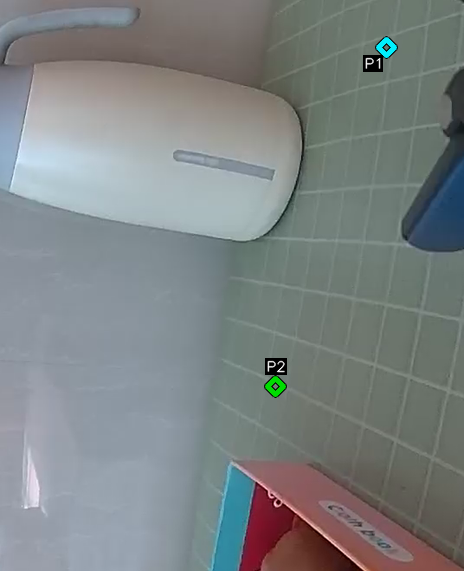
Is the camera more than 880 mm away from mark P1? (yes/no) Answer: no
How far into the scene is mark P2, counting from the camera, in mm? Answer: 478 mm
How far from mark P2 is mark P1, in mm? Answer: 259 mm
